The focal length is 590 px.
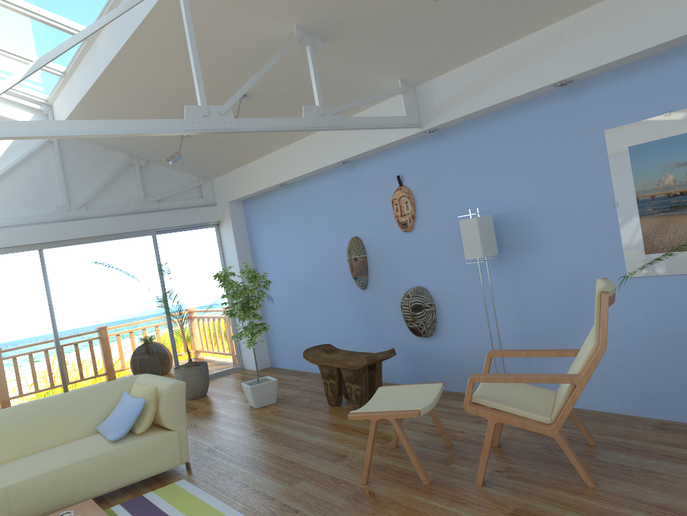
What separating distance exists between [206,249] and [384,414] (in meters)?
4.98

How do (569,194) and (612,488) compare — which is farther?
(569,194)

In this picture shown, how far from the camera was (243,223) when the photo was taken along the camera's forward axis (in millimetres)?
7734

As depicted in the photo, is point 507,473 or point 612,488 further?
point 507,473

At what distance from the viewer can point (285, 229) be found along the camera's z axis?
699cm

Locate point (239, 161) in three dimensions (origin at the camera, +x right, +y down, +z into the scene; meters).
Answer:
(-1.22, -1.14, 7.02)

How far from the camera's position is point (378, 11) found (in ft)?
12.5

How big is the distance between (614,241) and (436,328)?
1.84 meters

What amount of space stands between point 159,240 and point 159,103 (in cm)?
227

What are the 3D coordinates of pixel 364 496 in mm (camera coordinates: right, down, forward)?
(119, 1345, 3364)

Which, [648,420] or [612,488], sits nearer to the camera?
[612,488]

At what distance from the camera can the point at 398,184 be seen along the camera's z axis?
5.34 m

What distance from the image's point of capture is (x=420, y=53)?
423 cm

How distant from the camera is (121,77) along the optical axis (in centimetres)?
524

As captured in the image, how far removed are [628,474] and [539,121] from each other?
2307 millimetres

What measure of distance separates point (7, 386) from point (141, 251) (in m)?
2.05

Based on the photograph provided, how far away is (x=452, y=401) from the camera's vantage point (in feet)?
16.0

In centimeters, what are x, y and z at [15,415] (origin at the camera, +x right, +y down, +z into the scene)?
(-236, 113, 428)

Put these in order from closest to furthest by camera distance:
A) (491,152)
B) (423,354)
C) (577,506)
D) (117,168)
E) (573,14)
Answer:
(577,506), (573,14), (491,152), (423,354), (117,168)

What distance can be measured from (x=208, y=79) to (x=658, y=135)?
11.4 ft

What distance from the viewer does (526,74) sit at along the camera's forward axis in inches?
154

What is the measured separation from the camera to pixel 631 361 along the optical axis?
384 centimetres

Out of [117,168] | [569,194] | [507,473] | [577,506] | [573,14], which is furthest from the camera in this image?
[117,168]
